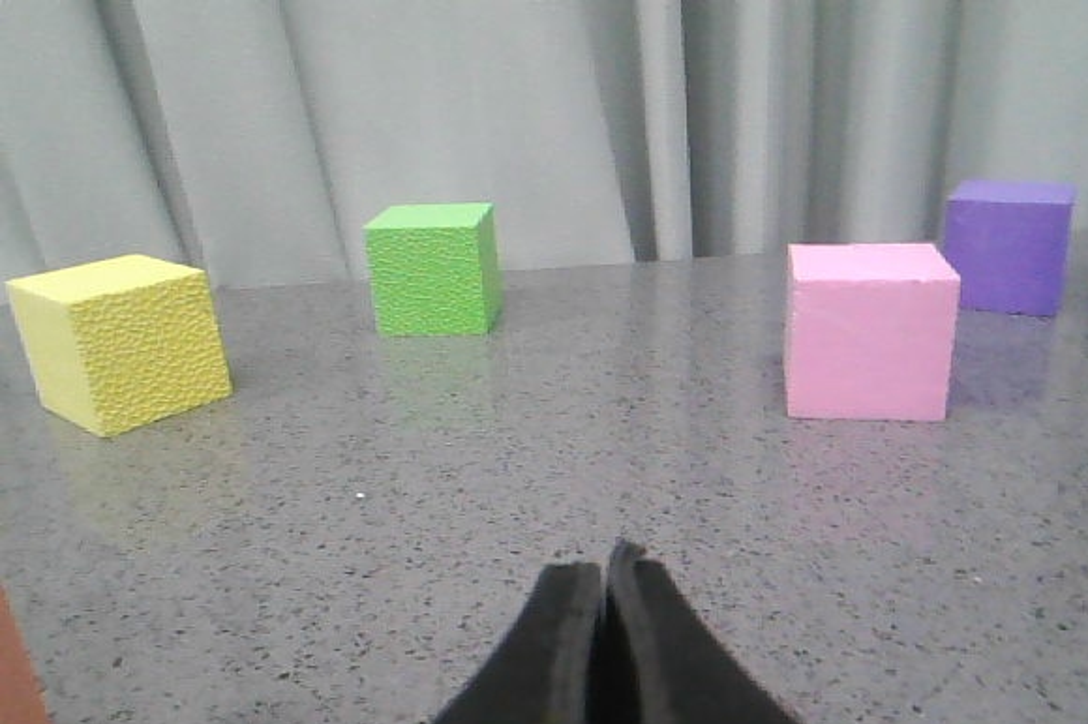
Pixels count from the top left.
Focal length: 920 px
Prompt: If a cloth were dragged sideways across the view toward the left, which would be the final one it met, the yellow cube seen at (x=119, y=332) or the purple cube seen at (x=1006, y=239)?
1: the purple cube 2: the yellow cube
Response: 2

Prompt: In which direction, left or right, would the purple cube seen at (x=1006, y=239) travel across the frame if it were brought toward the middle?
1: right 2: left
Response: 2

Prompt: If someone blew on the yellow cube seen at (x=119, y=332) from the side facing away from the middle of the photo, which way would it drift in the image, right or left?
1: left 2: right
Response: 2

